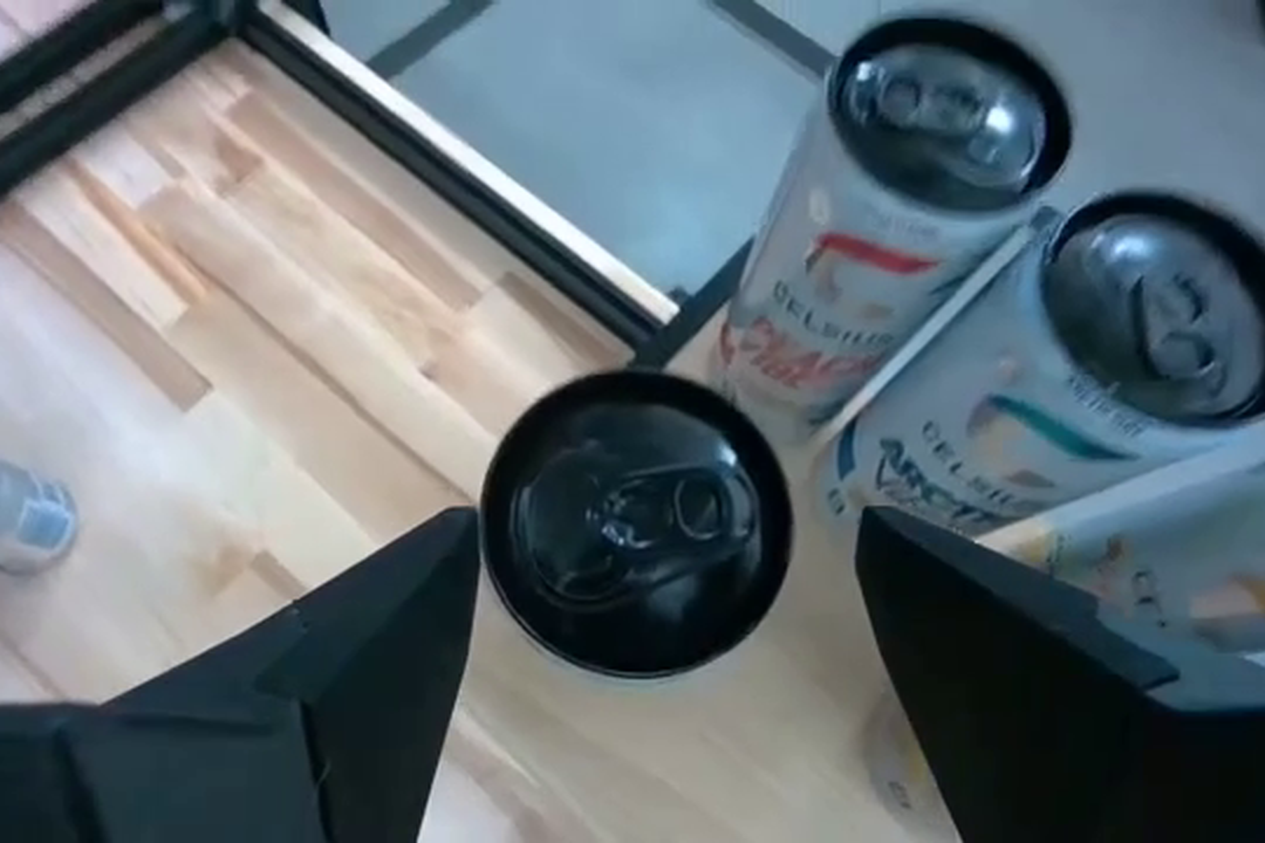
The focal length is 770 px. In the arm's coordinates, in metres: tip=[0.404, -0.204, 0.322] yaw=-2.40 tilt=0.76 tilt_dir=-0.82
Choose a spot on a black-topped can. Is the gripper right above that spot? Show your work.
Black-topped can: pixel (636, 521)
Going straight down, the gripper lands at: (675, 578)
Gap right in the image ~ -0.007 m
Gap up in the image ~ 0.010 m
Image right, in the arm's axes = (cos(yaw), sin(yaw)) = (cos(-2.40), sin(-2.40)) = (-0.737, -0.675)
Image up, in the arm's axes = (-sin(yaw), cos(yaw)) = (0.675, -0.737)
Move = gap right * image right + gap up * image up = -0.007 * (-0.737, -0.675) + 0.010 * (0.675, -0.737) = (0.012, -0.003) m
Target = tip + move = (0.404, -0.204) + (0.012, -0.003) = (0.416, -0.207) m
Length of the move = sqrt(0.012**2 + (-0.003)**2) = 0.012 m
Lined up (within 0.02 m)? 0.012 < 0.02, so yes
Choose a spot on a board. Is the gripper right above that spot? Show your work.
Board: pixel (809, 750)
Going straight down, the gripper lands at: (675, 578)
Gap right in the image ~ 0.055 m
Gap up in the image ~ -0.032 m
Image right, in the arm's axes = (cos(yaw), sin(yaw)) = (cos(-2.40), sin(-2.40)) = (-0.737, -0.675)
Image up, in the arm's axes = (-sin(yaw), cos(yaw)) = (0.675, -0.737)
Move = gap right * image right + gap up * image up = 0.055 * (-0.737, -0.675) + (-0.032) * (0.675, -0.737) = (-0.062, -0.014) m
Target = tip + move = (0.404, -0.204) + (-0.062, -0.014) = (0.342, -0.218) m
Length of the move = sqrt((-0.062)**2 + (-0.014)**2) = 0.064 m
Lined up (within 0.02 m)? 0.064 >= 0.02, so no
